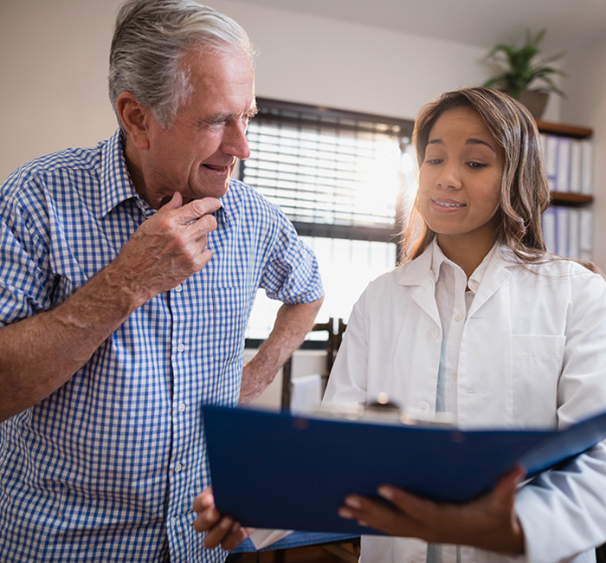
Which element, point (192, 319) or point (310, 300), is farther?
point (310, 300)

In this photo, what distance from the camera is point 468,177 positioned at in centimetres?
103

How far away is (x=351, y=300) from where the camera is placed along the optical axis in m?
3.17

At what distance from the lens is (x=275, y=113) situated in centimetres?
301

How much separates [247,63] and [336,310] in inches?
86.2

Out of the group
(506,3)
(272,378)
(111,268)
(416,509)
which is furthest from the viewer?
(506,3)

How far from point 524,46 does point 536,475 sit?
303 cm

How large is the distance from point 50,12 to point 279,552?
2790 millimetres

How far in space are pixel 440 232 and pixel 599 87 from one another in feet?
8.95

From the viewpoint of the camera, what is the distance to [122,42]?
1.03 meters

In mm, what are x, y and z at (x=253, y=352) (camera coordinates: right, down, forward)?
(-273, 387, 2893)

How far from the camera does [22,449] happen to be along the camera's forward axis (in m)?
1.01

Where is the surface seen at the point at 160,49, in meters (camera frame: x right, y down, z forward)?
(-0.26, -0.43, 0.98)

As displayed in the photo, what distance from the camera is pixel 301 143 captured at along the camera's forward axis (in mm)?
3070

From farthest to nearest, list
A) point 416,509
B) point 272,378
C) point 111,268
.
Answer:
1. point 272,378
2. point 111,268
3. point 416,509

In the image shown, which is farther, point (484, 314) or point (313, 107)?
point (313, 107)

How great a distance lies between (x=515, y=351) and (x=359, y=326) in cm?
32

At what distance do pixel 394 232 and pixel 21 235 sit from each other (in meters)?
2.47

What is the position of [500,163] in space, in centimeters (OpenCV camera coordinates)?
(39, -23, 104)

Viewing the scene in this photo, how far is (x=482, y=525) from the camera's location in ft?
2.00

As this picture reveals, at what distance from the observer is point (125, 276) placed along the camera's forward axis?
90 centimetres

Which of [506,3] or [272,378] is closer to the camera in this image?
[272,378]

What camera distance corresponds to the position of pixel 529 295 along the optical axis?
1.00m
